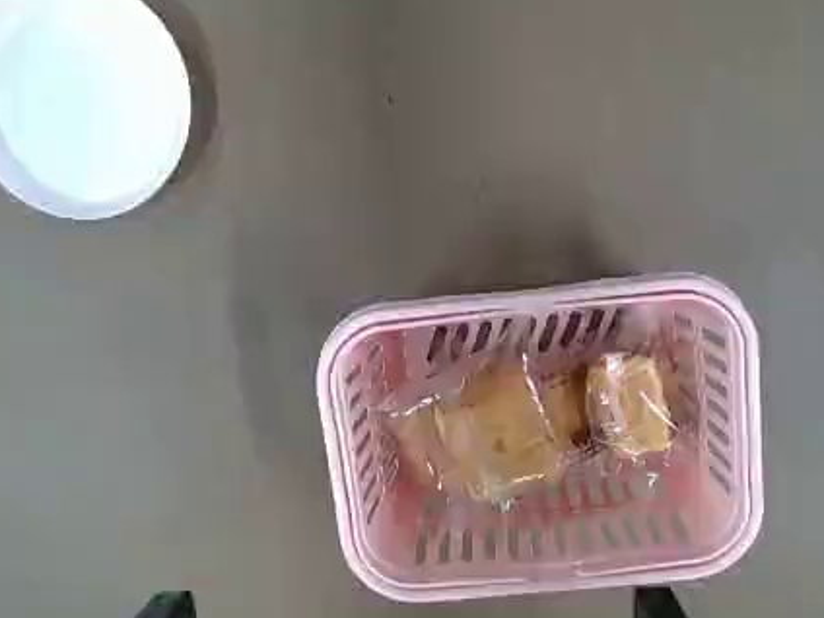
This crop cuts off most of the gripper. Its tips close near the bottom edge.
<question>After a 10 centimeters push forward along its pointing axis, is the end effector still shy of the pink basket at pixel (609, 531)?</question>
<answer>yes</answer>
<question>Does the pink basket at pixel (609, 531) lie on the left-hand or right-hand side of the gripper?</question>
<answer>right</answer>
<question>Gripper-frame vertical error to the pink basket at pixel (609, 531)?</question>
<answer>down by 11.8 centimeters</answer>
